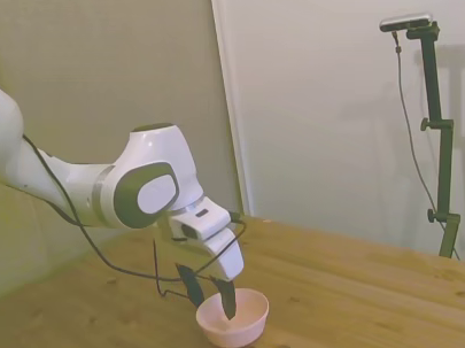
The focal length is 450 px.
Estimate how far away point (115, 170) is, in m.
0.63
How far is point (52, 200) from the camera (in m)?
0.65
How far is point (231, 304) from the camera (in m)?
0.76
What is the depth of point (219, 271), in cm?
70.4
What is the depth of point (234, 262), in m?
0.70
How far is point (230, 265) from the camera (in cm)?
69.3
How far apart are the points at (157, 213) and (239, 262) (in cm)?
15.8
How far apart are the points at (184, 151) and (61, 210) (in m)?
0.20
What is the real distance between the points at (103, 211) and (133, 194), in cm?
5.2
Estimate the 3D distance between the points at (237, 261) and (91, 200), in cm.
23.6
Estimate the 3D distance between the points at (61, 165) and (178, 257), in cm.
25.5
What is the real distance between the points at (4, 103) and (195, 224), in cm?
31.3
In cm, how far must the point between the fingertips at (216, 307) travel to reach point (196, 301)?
4.3
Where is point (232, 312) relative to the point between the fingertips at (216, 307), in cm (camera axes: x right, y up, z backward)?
3.1, 0.2, 3.6
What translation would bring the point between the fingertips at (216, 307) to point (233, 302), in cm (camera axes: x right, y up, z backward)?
3.3, 2.1, 3.9
